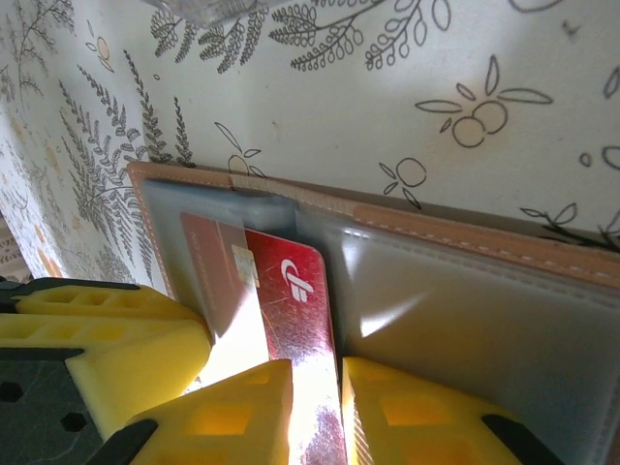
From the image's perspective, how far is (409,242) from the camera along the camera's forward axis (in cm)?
7.0

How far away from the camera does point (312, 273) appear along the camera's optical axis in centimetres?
8.4

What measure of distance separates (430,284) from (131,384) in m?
0.090

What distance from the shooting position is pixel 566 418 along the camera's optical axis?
0.203 feet

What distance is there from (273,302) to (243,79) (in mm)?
55

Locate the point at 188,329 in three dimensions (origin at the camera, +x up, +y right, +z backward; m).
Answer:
(-0.032, -0.041, -0.123)

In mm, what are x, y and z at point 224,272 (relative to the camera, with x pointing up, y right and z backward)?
(-12, -25, -109)

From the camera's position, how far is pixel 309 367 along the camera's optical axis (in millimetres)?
100

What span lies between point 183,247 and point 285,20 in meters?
0.075

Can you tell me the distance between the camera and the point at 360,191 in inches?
3.11

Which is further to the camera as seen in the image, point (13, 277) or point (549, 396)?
point (13, 277)

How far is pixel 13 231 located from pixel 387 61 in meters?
0.559

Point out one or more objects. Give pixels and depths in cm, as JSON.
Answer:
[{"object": "red credit card", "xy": [292, 292], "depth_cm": 9.1}]

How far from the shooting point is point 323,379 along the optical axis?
0.098 meters

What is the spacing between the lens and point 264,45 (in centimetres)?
8.1

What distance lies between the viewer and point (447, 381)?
76mm

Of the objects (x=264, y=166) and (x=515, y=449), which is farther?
(x=264, y=166)

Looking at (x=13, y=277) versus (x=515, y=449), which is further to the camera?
(x=13, y=277)
